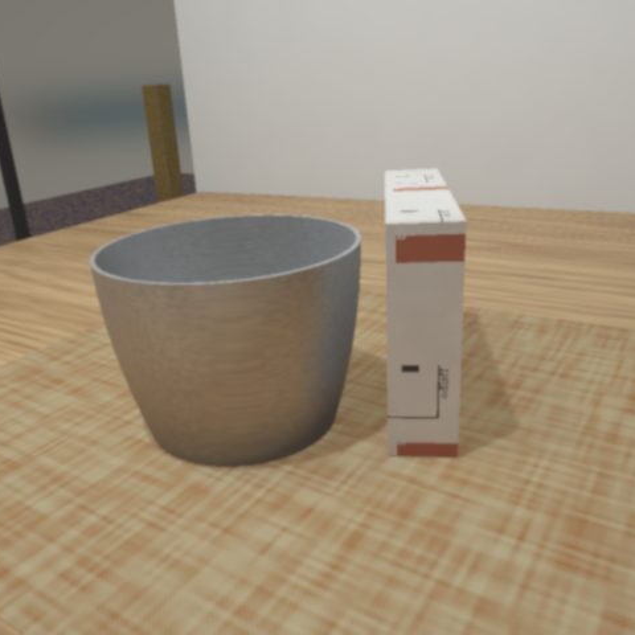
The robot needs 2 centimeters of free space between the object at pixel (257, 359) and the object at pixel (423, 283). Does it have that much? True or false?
false
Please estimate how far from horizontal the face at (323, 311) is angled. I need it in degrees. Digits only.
86
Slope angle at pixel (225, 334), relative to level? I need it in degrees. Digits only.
86
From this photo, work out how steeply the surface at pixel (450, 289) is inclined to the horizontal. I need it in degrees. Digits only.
90
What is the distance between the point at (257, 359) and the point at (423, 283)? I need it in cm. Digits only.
7
